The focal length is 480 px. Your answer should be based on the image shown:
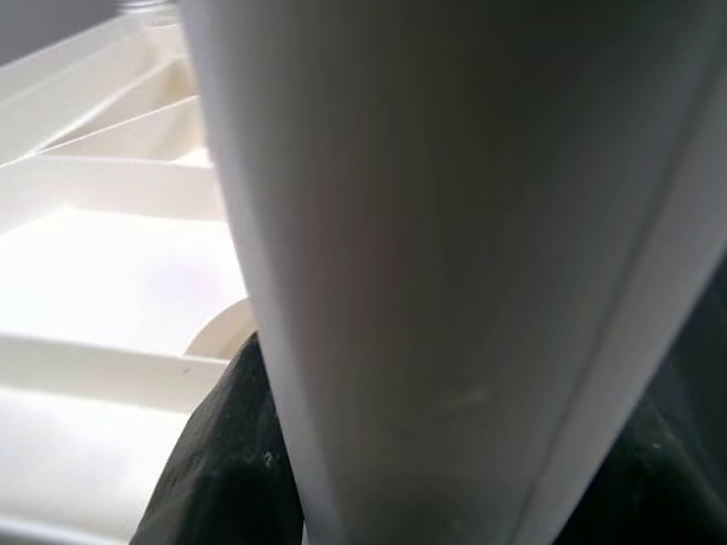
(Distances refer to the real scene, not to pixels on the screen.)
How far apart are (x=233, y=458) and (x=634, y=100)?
5.7 cm

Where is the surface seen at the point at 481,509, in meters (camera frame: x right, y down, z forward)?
(0.014, 0.028, 0.057)

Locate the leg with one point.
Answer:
(463, 226)

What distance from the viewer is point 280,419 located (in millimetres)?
63

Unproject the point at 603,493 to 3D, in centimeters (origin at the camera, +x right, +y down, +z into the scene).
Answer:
(2.9, 2.7, 5.9)

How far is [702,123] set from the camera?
46 mm

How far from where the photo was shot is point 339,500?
0.199 feet

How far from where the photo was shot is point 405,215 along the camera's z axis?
0.157 ft

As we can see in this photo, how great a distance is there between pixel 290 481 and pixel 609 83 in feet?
0.19

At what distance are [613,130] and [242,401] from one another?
0.05 metres

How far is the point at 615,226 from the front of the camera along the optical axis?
49 millimetres

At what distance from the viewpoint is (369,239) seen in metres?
0.05

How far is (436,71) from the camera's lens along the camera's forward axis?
0.04 metres

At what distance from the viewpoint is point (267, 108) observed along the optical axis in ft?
0.16
